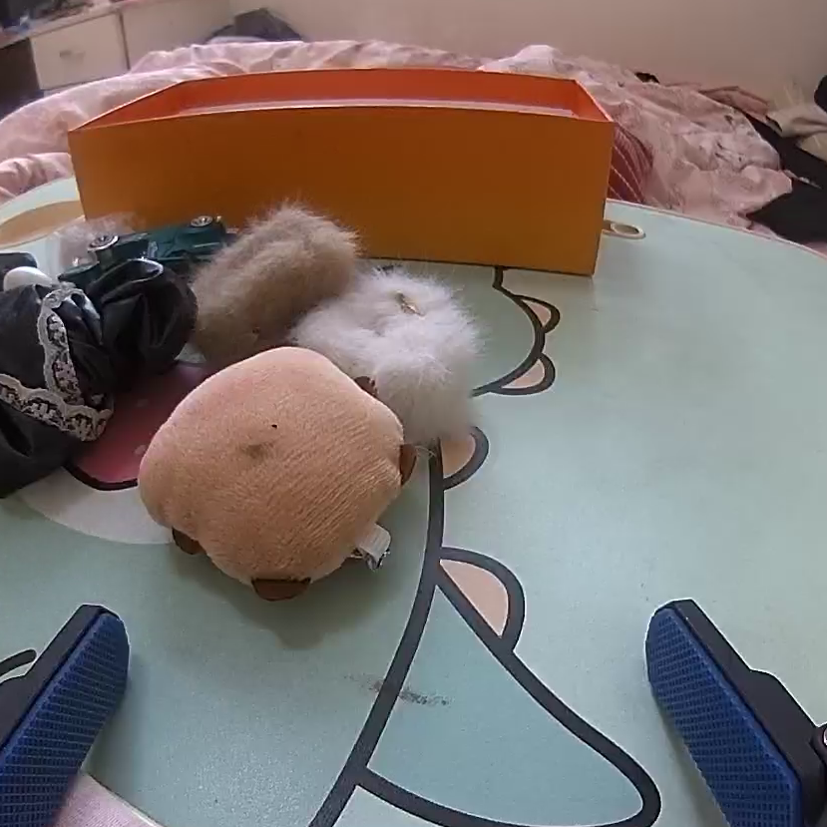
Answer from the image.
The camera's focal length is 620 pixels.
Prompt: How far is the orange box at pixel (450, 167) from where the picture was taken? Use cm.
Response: around 21.7 centimetres

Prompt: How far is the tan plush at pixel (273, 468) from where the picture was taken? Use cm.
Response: around 11.1 centimetres

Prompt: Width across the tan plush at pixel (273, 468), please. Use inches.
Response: around 1.8 inches

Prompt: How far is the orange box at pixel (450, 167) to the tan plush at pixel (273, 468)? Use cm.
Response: around 15.8 centimetres

